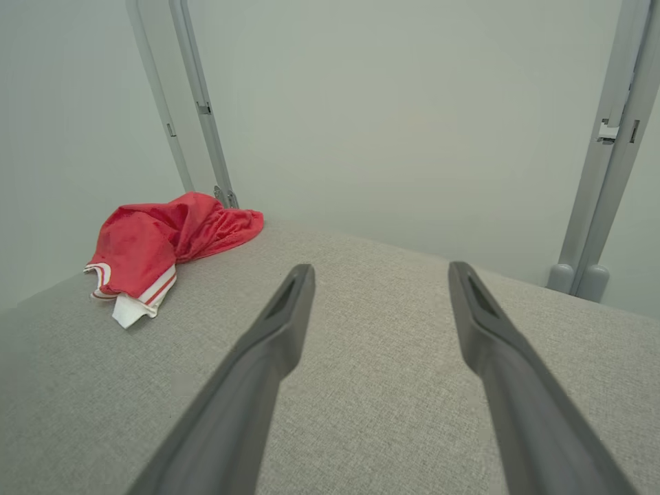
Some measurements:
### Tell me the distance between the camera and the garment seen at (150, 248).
approximately 39.9 cm

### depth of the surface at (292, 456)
approximately 22.0 cm

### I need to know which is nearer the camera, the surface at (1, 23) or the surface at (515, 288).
the surface at (515, 288)

